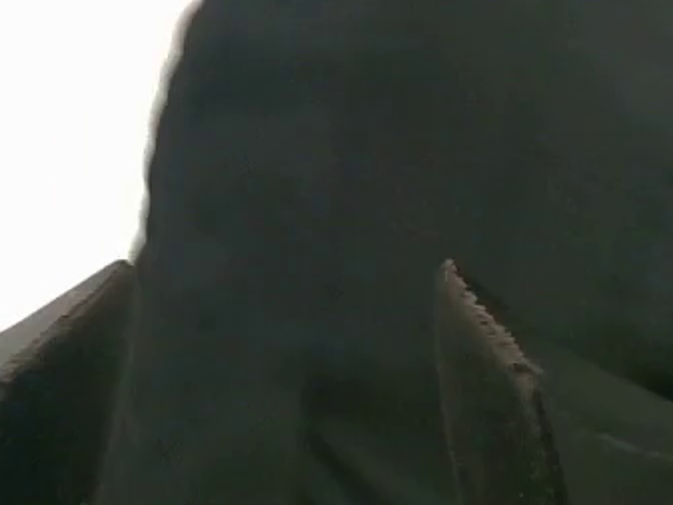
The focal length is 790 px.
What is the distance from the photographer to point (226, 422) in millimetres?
224

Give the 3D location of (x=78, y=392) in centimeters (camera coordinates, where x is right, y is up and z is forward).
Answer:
(-3.6, -1.9, 11.0)

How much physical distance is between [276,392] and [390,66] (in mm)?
96

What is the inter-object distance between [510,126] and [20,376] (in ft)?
0.468

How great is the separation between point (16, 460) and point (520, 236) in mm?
151

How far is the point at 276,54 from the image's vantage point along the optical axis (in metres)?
0.180

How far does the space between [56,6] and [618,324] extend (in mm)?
168

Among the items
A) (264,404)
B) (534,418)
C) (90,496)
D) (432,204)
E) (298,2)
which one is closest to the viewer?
(534,418)

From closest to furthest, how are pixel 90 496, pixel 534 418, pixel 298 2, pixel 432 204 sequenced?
pixel 534 418
pixel 90 496
pixel 298 2
pixel 432 204

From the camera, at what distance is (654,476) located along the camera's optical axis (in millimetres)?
52

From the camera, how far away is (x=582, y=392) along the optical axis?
0.087 m

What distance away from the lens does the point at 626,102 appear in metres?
0.201

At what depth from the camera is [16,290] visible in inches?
7.84

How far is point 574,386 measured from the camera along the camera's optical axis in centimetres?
8.9

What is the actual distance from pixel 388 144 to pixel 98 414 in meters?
0.103

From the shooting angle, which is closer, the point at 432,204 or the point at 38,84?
the point at 38,84

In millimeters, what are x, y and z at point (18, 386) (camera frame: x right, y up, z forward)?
(-36, -15, 89)

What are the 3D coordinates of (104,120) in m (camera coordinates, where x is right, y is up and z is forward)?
(-0.055, 0.031, 0.184)

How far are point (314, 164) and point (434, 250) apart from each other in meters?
0.041

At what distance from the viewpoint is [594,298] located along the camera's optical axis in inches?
8.64

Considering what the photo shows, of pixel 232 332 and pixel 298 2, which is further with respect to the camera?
pixel 232 332

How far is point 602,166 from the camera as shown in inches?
8.14

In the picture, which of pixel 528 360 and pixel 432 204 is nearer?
pixel 528 360
